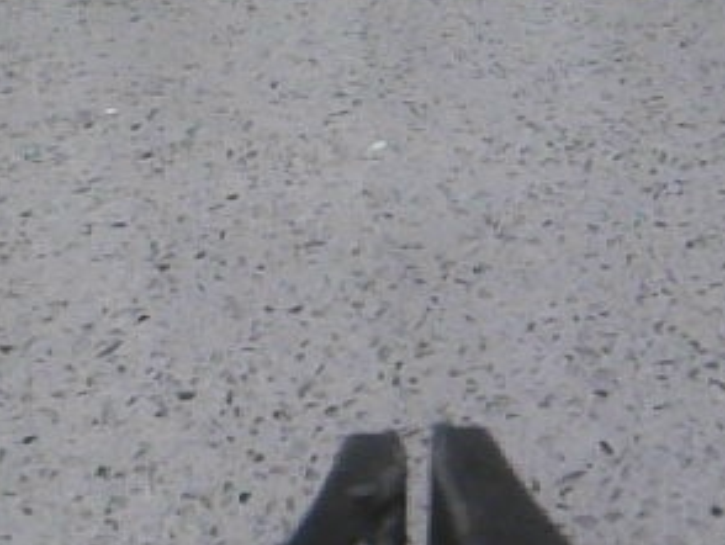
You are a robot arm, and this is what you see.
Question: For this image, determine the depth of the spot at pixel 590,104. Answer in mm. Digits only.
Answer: 272

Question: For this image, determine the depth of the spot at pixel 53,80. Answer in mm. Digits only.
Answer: 294

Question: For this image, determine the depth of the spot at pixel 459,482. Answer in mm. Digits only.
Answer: 100

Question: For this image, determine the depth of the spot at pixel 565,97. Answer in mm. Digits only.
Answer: 276

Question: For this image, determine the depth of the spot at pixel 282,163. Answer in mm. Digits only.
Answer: 258

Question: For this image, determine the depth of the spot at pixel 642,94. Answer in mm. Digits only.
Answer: 275

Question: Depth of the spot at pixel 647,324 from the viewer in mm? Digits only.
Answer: 210

